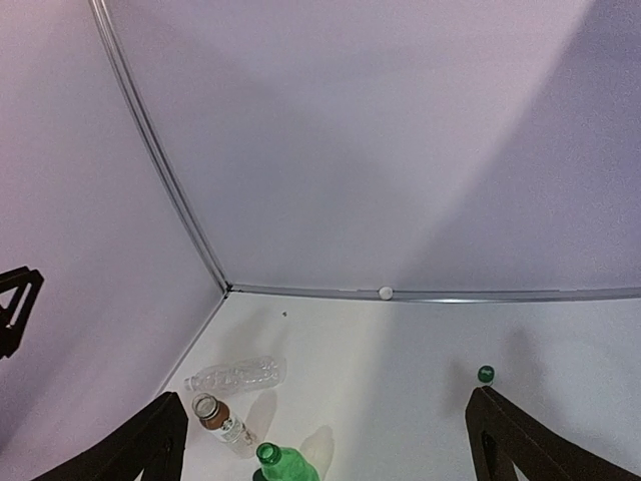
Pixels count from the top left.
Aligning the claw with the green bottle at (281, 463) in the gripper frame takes 0.052 m to the left and 0.335 m down.
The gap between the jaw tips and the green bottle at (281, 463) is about 0.374 m.
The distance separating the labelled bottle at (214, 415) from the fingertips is 0.439 m.
